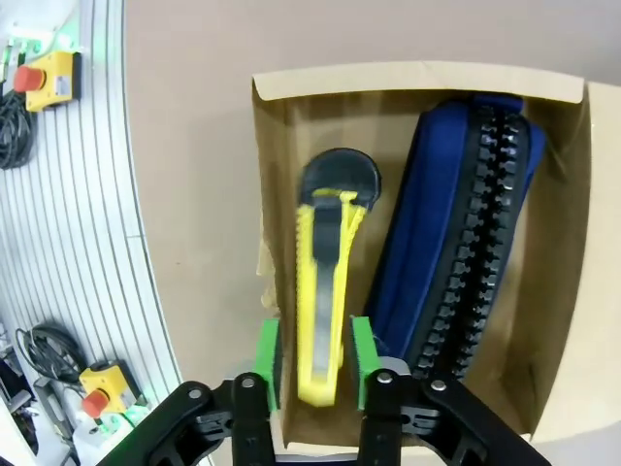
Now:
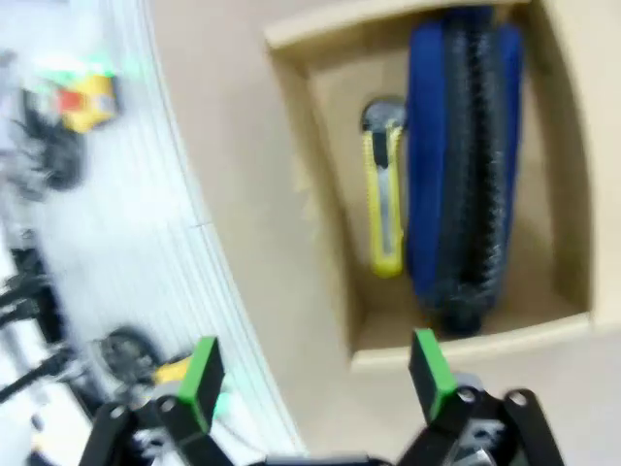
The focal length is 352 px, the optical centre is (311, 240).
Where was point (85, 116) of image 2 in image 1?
[41, 95]
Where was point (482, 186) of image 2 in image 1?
[465, 321]
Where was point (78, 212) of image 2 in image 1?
[17, 192]
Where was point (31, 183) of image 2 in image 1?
out of view
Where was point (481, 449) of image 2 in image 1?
on the gripper
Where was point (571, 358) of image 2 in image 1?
hidden
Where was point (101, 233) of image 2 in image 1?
[37, 221]
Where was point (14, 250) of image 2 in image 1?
out of view
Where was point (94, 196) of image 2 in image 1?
[36, 180]
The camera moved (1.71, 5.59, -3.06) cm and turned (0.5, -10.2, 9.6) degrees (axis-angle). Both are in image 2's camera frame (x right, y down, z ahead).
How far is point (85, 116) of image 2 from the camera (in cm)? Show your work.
Same point in image 1: (41, 95)
Lens distortion: too large to triangulate
Estimated depth ≈ 45.1 cm
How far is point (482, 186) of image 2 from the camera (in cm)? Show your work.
Same point in image 1: (465, 321)
Lens distortion: too large to triangulate
Estimated depth ≈ 17.7 cm
